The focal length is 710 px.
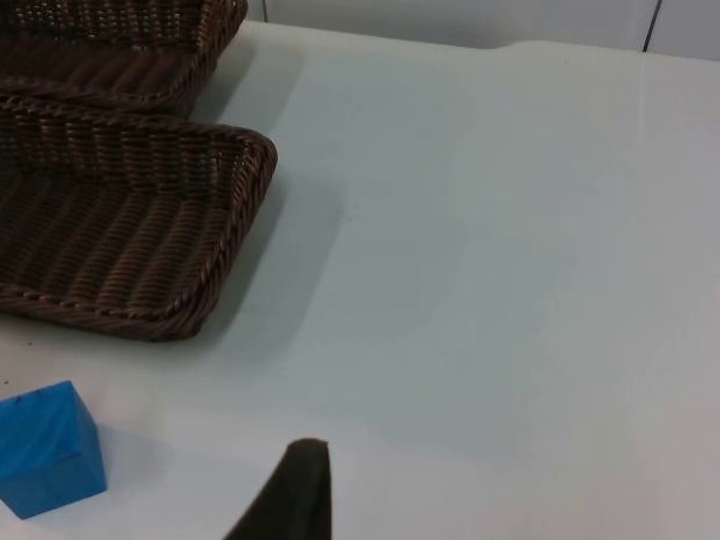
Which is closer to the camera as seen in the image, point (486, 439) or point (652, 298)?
point (486, 439)

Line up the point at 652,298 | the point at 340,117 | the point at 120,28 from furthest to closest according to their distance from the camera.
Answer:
the point at 120,28, the point at 340,117, the point at 652,298

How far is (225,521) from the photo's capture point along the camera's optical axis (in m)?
0.399

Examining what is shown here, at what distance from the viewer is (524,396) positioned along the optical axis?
45.0 cm

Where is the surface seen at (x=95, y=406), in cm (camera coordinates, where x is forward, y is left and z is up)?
(45.0, 16.6, -8.6)

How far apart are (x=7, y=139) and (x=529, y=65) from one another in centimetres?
46.8

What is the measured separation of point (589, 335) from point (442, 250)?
0.400ft

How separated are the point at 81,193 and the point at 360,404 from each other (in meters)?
0.288

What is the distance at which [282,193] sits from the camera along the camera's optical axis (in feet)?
1.908

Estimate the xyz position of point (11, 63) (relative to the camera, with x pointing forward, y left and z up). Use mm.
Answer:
(680, 325, 192)

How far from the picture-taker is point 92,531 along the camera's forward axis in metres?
0.397

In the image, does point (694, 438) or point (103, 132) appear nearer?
point (694, 438)

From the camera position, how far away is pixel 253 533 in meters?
0.082

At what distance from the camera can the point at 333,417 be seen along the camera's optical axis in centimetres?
44.2

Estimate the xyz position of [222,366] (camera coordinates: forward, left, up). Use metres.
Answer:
(0.469, 0.091, -0.064)

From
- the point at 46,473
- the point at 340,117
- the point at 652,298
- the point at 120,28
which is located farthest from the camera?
the point at 120,28

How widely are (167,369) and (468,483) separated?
0.676ft

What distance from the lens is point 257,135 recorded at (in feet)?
1.732

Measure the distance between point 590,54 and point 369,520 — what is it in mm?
517

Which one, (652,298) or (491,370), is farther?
(652,298)

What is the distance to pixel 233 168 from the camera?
1.774ft

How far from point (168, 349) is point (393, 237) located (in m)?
0.185

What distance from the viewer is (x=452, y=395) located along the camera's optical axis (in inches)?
17.76
